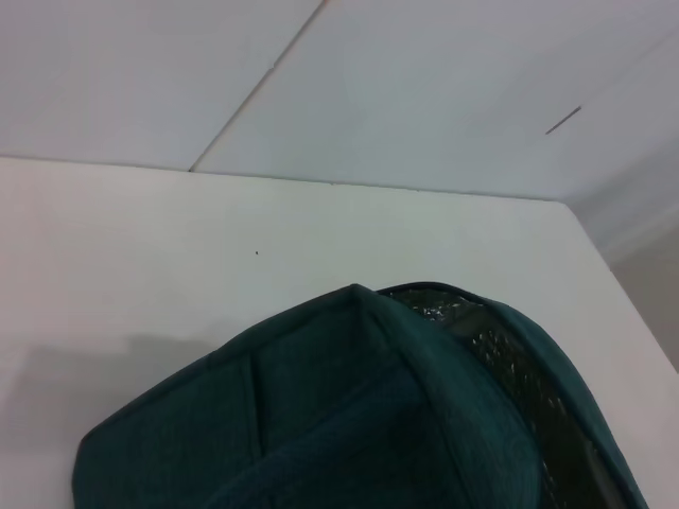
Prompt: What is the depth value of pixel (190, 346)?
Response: 364 mm

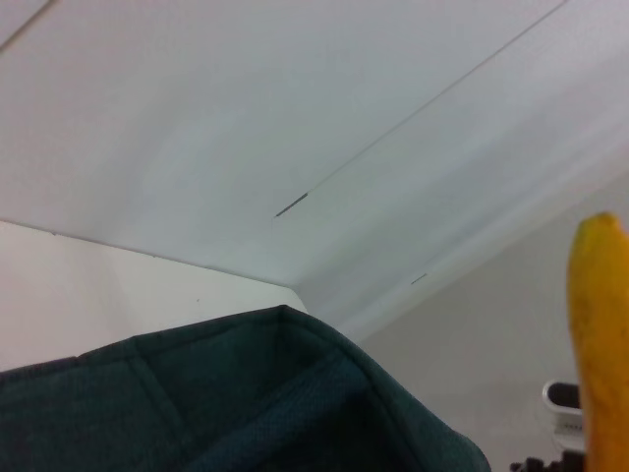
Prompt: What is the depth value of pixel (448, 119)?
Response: 656 mm

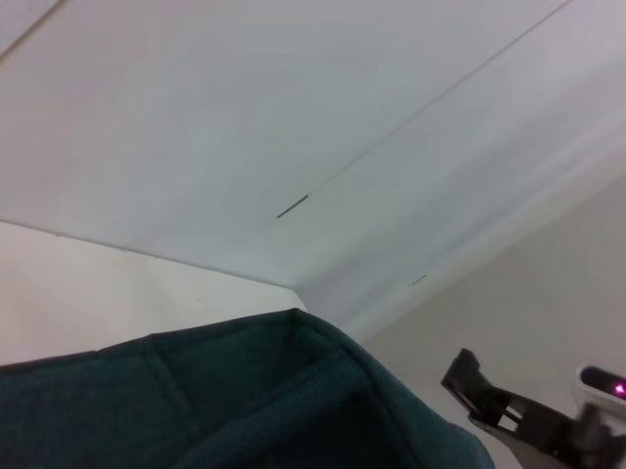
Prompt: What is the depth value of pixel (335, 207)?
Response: 705 mm

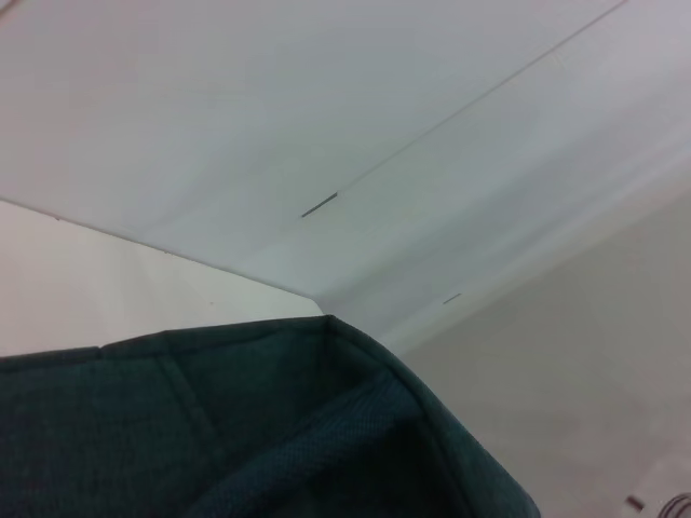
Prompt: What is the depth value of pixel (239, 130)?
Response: 468 mm

